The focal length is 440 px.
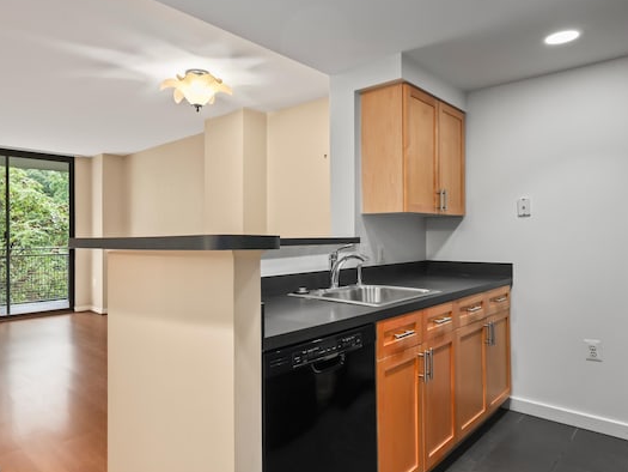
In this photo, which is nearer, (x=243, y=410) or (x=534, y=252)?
(x=243, y=410)

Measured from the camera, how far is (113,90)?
3.79 meters

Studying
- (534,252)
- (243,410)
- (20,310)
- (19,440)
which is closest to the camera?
(243,410)

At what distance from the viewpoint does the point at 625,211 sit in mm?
2642

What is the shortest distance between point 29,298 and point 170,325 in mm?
6310

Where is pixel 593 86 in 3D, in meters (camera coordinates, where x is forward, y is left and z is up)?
(2.76, -1.72, 0.92)

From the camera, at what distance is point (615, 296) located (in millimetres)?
2690

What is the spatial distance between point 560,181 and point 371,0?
1.73 metres

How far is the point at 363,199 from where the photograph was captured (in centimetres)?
279

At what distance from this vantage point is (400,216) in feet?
10.3

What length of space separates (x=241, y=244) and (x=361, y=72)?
2.04 m

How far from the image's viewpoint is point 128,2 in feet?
7.83

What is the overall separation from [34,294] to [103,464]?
516 cm

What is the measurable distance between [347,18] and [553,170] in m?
1.69

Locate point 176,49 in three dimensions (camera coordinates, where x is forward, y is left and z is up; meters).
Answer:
(3.01, 0.96, 1.30)

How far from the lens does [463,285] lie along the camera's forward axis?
8.56 feet

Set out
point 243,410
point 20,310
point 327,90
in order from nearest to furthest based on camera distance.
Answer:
point 243,410 < point 327,90 < point 20,310

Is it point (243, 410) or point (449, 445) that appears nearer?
point (243, 410)

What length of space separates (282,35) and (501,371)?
2439mm

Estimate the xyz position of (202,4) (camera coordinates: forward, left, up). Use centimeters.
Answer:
(199, 51, 106)

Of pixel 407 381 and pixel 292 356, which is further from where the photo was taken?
pixel 407 381

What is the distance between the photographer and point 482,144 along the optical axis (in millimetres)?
3186

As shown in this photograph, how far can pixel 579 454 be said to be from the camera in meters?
2.41
